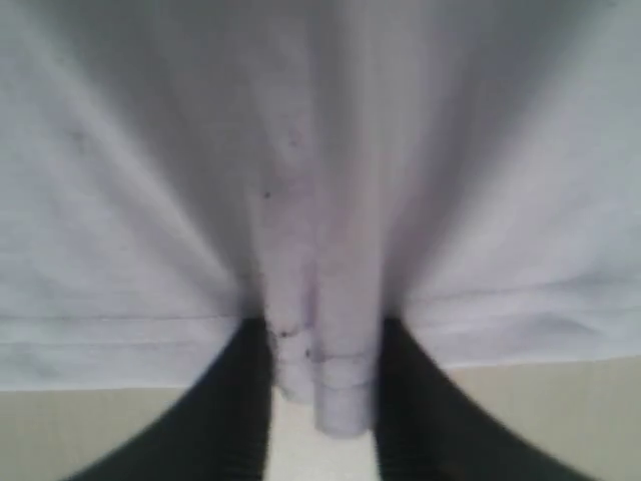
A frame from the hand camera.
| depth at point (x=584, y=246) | 119 mm |
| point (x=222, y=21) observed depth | 96 mm |
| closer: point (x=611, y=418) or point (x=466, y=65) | point (x=466, y=65) |
